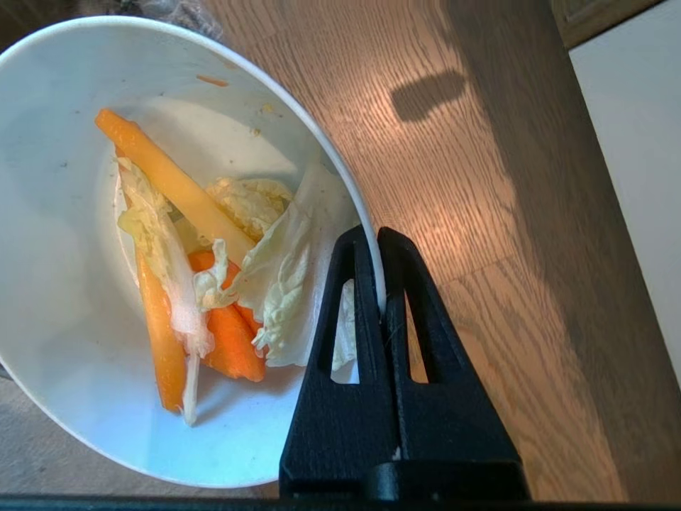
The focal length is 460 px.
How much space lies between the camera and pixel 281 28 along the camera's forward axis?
19.19 inches

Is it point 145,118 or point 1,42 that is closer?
point 145,118

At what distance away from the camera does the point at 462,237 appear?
52.2 centimetres

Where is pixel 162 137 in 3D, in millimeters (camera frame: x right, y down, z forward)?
(-58, -39, 149)

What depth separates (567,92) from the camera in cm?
50.0

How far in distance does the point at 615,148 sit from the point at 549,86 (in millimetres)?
158

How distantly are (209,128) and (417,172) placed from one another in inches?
15.31

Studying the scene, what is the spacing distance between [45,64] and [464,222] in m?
0.463

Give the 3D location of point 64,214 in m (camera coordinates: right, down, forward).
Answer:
(-0.093, -0.014, 0.152)

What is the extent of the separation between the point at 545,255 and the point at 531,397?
17.3cm

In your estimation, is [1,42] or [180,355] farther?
[1,42]

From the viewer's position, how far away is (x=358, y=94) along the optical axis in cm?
49.8

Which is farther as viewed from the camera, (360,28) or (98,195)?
(360,28)

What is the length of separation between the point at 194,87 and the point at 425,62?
413mm

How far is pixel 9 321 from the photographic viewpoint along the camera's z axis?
132 mm

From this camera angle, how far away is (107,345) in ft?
0.515

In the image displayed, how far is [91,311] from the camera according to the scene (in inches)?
6.22

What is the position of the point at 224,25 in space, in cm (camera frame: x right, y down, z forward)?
(-12.5, -24.8, 49.1)

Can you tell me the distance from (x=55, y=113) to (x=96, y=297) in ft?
0.210

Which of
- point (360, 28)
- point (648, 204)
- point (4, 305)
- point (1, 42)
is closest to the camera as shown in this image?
point (4, 305)

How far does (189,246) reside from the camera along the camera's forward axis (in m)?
0.149

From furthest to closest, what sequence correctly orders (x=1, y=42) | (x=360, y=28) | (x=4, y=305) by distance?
(x=360, y=28), (x=1, y=42), (x=4, y=305)

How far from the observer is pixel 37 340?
13.8 cm
